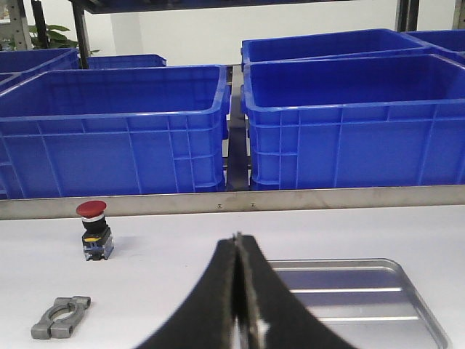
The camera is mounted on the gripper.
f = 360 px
1. How do I reposition the tool tip sideways and up or down so it's aimed at the silver tray @ (367,299)?
right 14.3 cm / down 20.1 cm
